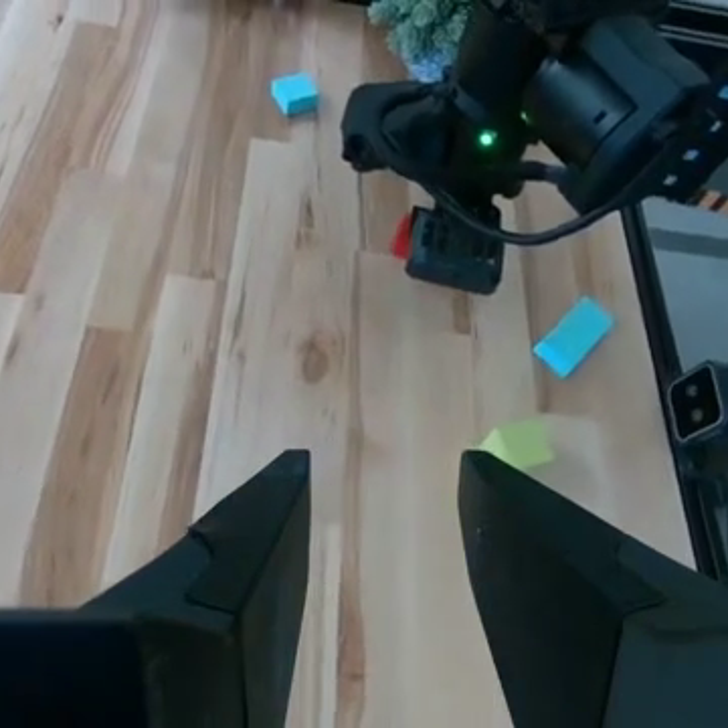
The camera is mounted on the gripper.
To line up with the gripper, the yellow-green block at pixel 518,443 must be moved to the left in this image.
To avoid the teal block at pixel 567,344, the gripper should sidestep left.
